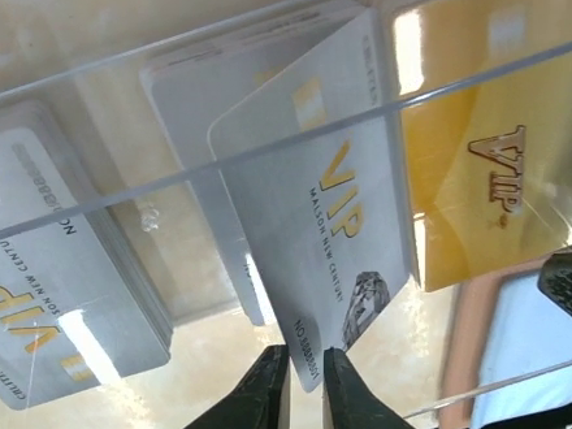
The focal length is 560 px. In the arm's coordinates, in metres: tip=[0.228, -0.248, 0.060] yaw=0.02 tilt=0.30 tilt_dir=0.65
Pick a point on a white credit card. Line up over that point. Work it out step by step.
White credit card: pixel (319, 199)
Going straight down, the gripper lands at: (268, 257)
Gap right in the picture ≈ 0.006 m
Gap up in the picture ≈ 0.045 m
Picture right, in the arm's axes = (cos(yaw), sin(yaw)) = (cos(0.02), sin(0.02)) = (1.000, 0.020)
Picture up, in the arm's axes = (-sin(yaw), cos(yaw)) = (-0.020, 1.000)
Move = gap right × picture right + gap up × picture up = 0.006 × (1.000, 0.020) + 0.045 × (-0.020, 1.000) = (0.005, 0.045) m
New position = tip + move = (0.228, -0.248) + (0.005, 0.045) = (0.233, -0.203) m
Distance to move = √(0.005² + 0.045²) = 0.045 m
Already lined up (within 0.02 m)? 0.045 ≥ 0.02, so no
